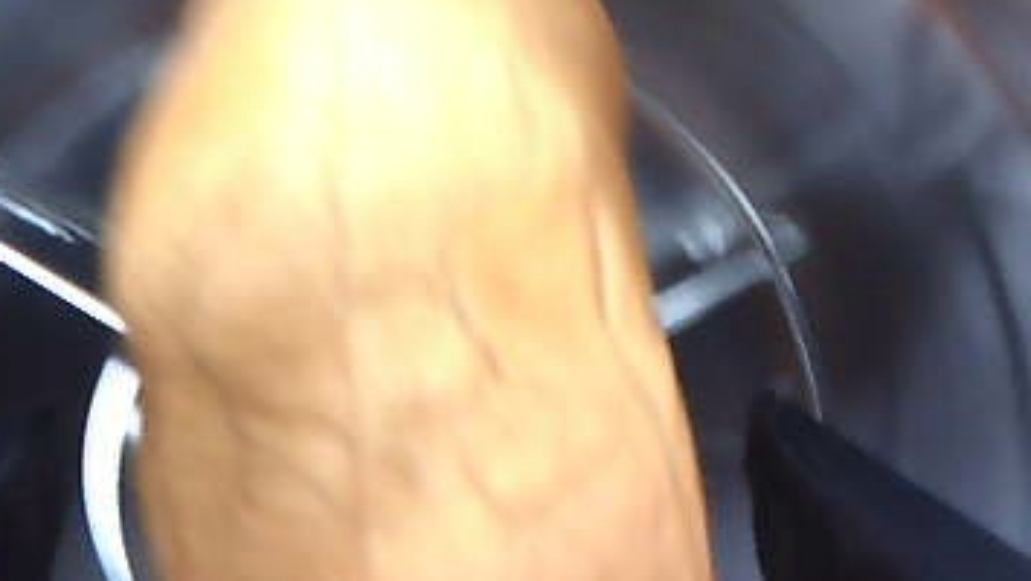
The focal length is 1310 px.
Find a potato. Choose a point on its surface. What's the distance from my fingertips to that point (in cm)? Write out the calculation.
Where the fingertips would meet: at (414, 443), depth ~ 12.3 cm
Potato: at (399, 309), depth ~ 9.4 cm
Forward = object depth - fingertip depth = 9.4 - 12.3 = -2.9 cm
Right of the fingertips ~ -0.1 cm
Down from the fingertips ~ -1.7 cm
Total distance = sqrt(forward**2 + right**2 + down**2) = sqrt((-2.9)**2 + (-0.1)**2 + (-1.7)**2) = 3.4 cm
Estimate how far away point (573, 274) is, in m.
0.098
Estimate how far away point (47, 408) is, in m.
0.121
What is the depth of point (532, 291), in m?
0.097
